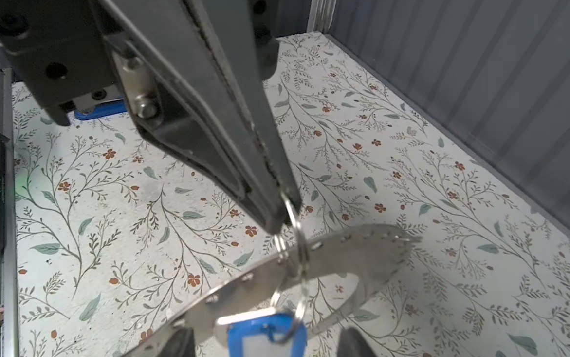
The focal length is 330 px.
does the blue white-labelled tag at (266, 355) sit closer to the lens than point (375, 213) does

Yes.

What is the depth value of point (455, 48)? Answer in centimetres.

62 cm.

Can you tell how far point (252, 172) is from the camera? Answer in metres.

0.08 m.

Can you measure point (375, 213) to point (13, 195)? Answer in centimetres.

51 cm.

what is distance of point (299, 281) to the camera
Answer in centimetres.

10 cm.

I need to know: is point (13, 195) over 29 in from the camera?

No.

